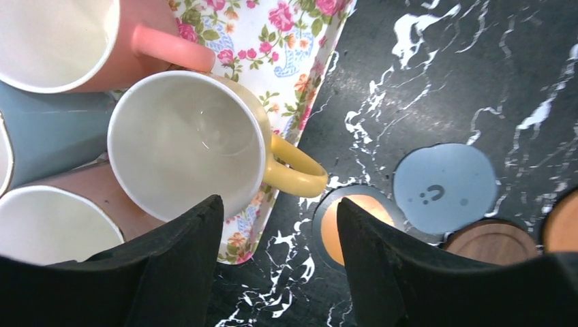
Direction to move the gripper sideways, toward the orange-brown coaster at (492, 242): right.
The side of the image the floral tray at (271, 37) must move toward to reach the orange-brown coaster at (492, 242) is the right.
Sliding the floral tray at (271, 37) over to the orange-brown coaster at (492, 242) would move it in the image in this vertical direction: down.
